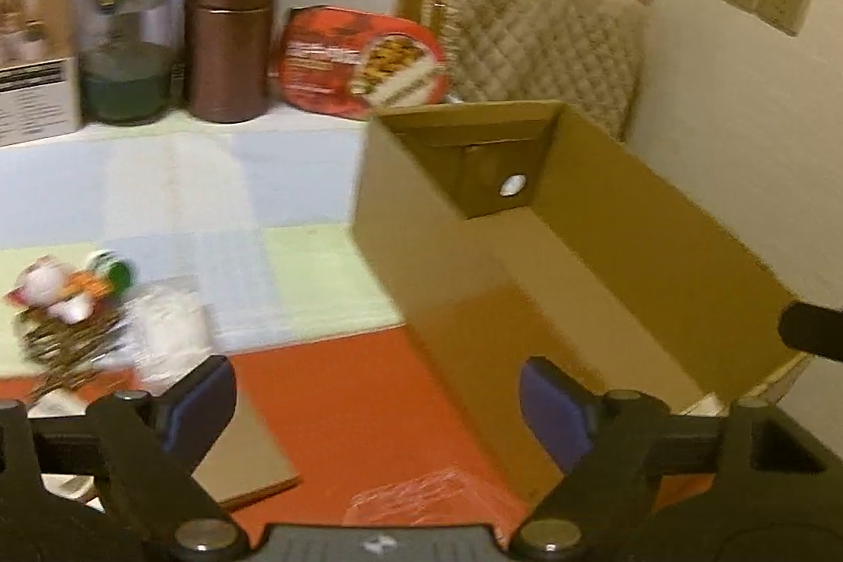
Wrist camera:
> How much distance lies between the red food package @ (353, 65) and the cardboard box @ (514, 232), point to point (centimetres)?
28
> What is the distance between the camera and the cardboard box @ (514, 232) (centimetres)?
58
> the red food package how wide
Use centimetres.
13
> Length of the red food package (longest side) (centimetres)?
21
